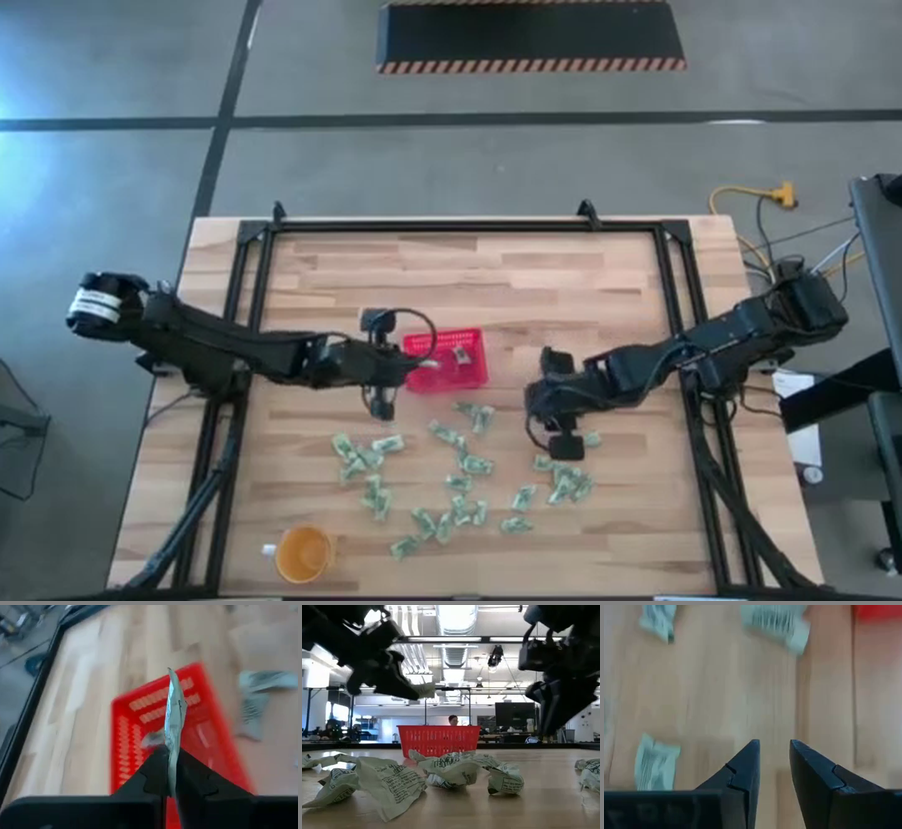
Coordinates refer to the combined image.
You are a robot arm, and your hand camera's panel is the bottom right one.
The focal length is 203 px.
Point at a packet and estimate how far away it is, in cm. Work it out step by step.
Position in the image: (655, 760)
Edges: (635, 760), (675, 768)
Span in the image = √((675 − 635)² + (768 − 760)²) = 41 px
Real span ≈ 2.9 cm
Distance from the camera = focal length × real span / span in the image = 203 × 2.9 / 41 = 14.4 cm
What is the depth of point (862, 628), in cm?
15.4
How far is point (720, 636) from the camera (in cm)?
15.2
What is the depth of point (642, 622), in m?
0.146
